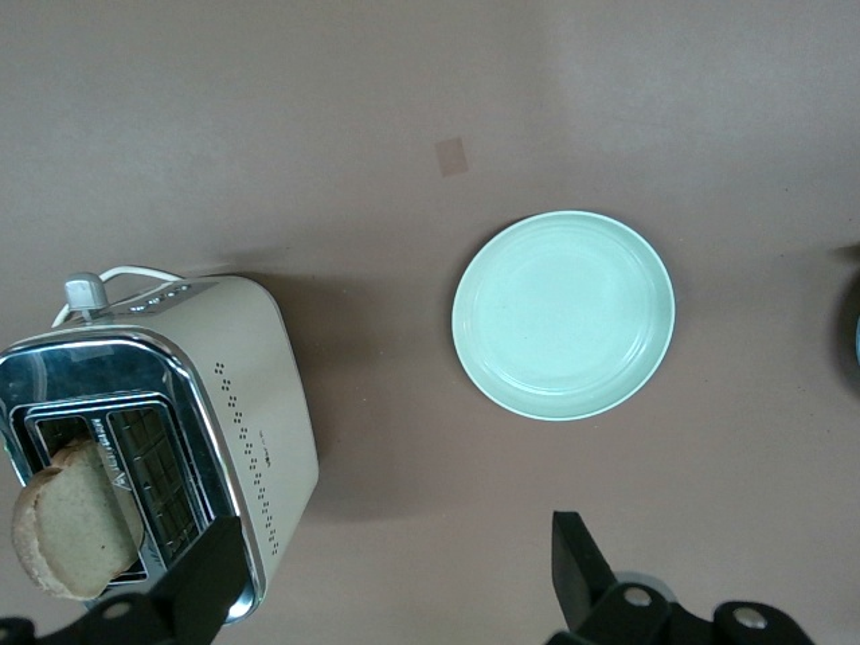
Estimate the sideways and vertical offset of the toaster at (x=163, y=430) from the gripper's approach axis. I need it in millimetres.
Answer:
186mm to the left / 30mm down
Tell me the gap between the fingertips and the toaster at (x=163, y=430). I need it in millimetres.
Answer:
280mm
